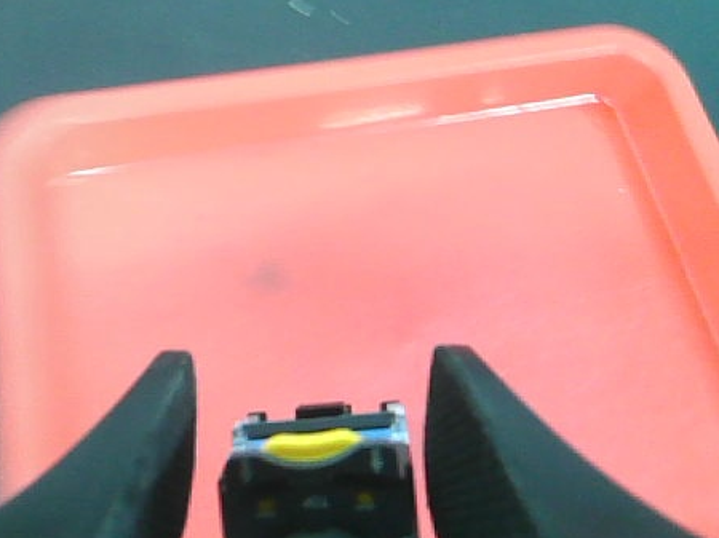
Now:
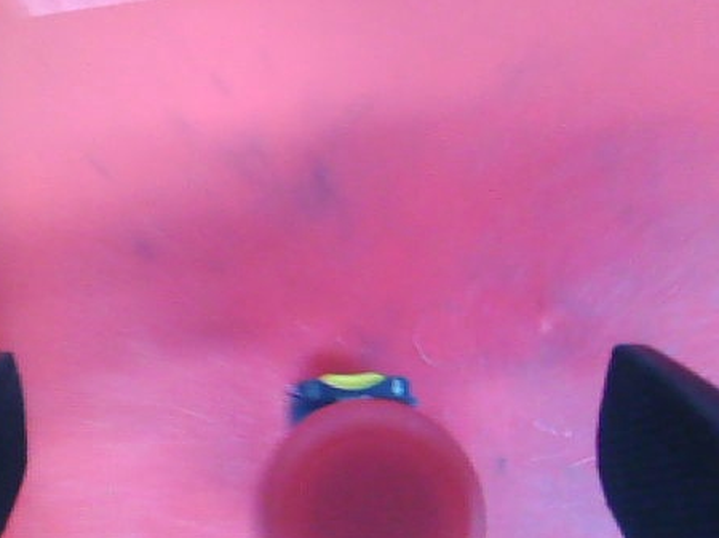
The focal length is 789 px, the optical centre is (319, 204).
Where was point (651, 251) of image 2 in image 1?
[471, 310]
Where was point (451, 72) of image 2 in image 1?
[346, 206]
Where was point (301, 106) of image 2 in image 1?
[255, 227]
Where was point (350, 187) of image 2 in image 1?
[288, 276]
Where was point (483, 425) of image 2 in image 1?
hidden
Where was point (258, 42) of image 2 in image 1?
[227, 189]
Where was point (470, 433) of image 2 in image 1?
hidden
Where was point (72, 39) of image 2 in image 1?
[111, 188]
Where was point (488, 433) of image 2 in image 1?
hidden
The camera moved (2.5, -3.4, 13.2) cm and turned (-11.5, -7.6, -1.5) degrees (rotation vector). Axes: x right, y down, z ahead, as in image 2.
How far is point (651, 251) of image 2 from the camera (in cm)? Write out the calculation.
Match in image 1: (471, 310)
Lens distortion: small
With the camera's turn undone = (471, 310) rotated by (11.5, 7.6, 1.5) degrees = (581, 157)
Disparity in y = 157 - 251 = -94 px
Pixels from centre = 157 - 204 = -47 px
Depth = (focal length · move down - pixels from centre · move ahead) / disparity = (789 · (-3.4) - (-47) · 13.2) / (-94) = (-2682.6 - (-620.4)) / (-94) = -2062.2 / (-94) = 21.9 cm
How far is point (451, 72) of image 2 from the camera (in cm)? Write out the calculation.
Match in image 1: (346, 206)
Lens distortion: small
With the camera's turn undone = (346, 206) rotated by (11.5, 7.6, 1.5) degrees = (456, 46)
Disparity in y = 46 - 72 = -26 px
Pixels from centre = 46 - 204 = -158 px
Depth = (focal length · move down - pixels from centre · move ahead) / disparity = (789 · (-3.4) - (-158) · 13.2) / (-26) = (-2682.6 - (-2085.6)) / (-26) = -597 / (-26) = 23.0 cm
